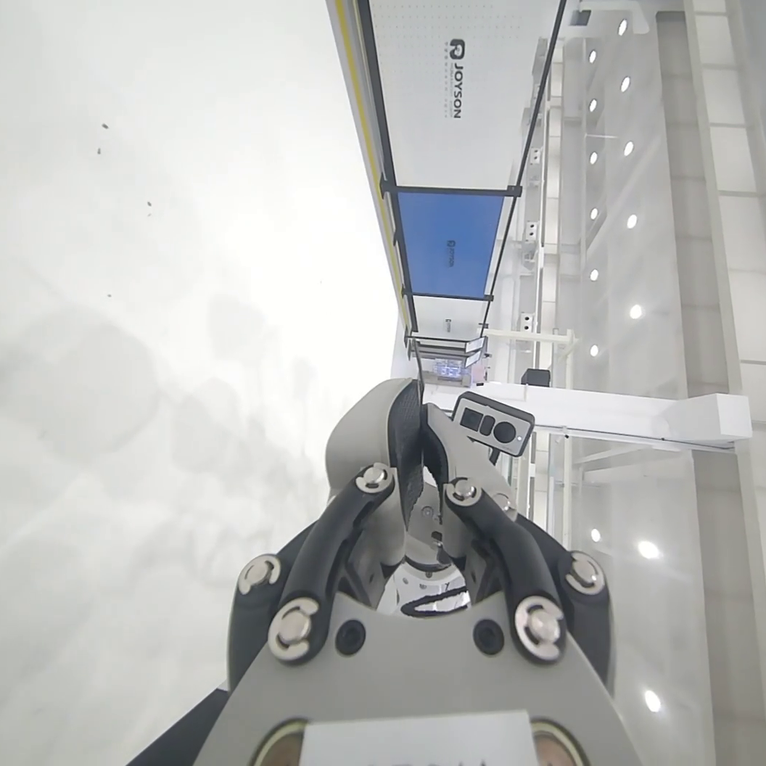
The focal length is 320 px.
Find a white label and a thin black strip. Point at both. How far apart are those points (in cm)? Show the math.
White label: pixel (484, 738), depth ≈ 4.9 cm
Thin black strip: pixel (549, 59), depth ≈ 147.6 cm
Difference across the image ≈ 169.5 cm
Depth difference = 147.6 - 4.9 = 142.7 cm
Total distance = √(difference across the image² + depth difference²) = √(169.5² + 142.7²) = 221.6 cm
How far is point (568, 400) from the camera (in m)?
3.54
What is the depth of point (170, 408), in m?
0.18
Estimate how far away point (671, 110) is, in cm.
424.4
